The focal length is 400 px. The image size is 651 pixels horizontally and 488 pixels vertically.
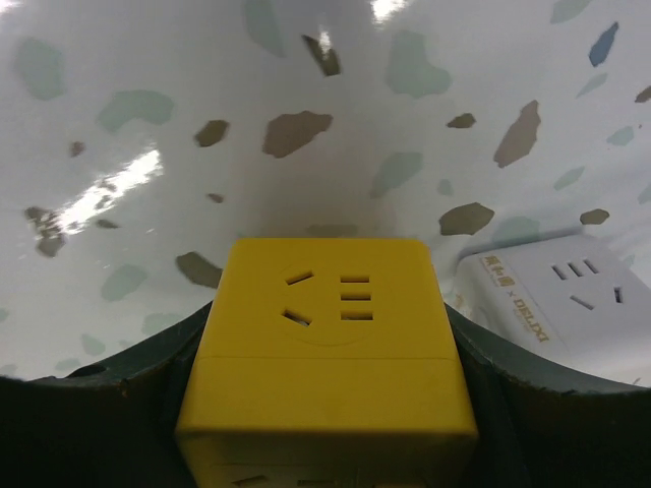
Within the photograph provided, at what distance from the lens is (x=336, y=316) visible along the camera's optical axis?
0.317ft

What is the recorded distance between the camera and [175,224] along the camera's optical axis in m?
0.127

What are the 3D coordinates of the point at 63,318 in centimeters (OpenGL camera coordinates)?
(-9.9, -2.5, -14.6)

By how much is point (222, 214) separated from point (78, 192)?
0.040 metres

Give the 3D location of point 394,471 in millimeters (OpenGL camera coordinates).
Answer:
(13, -47, -84)

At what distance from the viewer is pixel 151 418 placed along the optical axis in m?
0.071

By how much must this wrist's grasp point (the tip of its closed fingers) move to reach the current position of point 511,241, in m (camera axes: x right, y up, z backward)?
(0.073, 0.021, -0.012)

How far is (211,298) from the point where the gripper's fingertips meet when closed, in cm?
4.6

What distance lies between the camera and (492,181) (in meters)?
0.139

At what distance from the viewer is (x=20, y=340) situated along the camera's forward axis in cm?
14.9

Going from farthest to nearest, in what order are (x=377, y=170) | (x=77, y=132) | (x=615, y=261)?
(x=615, y=261) > (x=377, y=170) > (x=77, y=132)

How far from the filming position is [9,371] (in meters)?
0.160

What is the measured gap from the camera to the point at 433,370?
0.281ft

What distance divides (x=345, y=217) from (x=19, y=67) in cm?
9.4

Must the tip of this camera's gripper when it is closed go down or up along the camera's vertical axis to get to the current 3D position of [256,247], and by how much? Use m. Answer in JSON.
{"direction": "up", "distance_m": 0.019}

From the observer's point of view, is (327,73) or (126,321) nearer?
(327,73)

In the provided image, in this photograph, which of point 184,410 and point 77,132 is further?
point 77,132

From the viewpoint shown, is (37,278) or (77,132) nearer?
(77,132)

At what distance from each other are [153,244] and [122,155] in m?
0.033

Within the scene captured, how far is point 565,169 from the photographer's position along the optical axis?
0.141 meters

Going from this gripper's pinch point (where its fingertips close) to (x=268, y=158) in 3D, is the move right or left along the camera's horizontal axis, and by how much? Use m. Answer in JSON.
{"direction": "left", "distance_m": 0.018}

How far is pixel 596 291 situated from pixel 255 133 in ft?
0.413

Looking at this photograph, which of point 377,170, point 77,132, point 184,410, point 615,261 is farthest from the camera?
point 615,261

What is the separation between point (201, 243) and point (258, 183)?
0.099 ft

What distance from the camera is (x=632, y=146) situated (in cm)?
14.0

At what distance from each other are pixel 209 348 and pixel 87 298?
80 millimetres

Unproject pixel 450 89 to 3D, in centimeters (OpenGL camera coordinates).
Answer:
(3.3, 4.6, -11.3)
